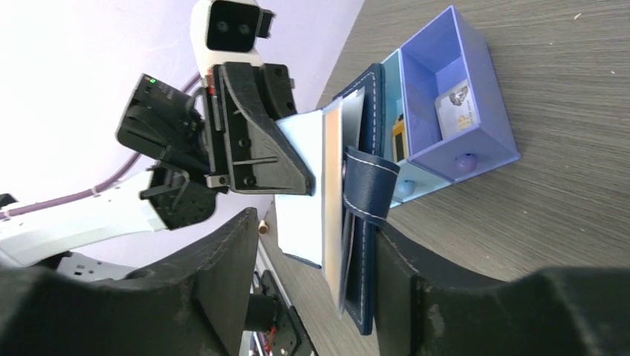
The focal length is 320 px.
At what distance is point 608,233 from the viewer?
9.15 inches

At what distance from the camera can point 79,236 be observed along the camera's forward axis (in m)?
0.351

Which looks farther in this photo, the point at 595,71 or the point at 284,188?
the point at 595,71

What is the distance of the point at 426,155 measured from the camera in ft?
1.007

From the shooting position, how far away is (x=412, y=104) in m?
0.358

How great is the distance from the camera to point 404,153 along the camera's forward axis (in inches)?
16.11

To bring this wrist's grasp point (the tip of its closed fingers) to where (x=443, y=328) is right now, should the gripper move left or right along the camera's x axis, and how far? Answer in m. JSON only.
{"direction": "right", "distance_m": 0.025}

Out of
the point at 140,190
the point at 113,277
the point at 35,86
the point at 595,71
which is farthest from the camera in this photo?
the point at 35,86

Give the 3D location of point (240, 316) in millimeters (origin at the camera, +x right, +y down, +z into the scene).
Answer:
(-25, 44, 103)

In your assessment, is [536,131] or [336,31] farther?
[336,31]

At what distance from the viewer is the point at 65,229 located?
1.124ft

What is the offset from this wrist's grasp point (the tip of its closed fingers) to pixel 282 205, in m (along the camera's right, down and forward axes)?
(-0.021, 0.002, 0.077)

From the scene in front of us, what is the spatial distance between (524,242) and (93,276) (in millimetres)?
508

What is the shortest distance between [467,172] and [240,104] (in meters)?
0.242

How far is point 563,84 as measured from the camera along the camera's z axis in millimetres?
291

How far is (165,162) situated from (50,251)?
0.176 metres

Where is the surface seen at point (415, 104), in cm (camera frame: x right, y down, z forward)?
(11.1, -8.4, 36.2)

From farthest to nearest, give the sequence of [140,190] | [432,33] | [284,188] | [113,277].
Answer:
[113,277] > [432,33] > [140,190] > [284,188]

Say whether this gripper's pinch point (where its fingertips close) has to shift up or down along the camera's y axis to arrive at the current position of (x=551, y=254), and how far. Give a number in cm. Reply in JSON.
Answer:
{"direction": "down", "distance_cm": 4.5}

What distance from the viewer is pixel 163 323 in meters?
0.054

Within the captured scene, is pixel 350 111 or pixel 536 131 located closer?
pixel 350 111

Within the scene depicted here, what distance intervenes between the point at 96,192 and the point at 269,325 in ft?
1.160

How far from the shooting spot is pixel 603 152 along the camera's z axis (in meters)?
0.250

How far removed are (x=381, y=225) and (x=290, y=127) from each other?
0.391 ft

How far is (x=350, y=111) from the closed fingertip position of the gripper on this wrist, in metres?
0.050

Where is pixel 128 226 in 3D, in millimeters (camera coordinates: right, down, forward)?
(-210, 53, 356)

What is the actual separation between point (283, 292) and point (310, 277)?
0.091m
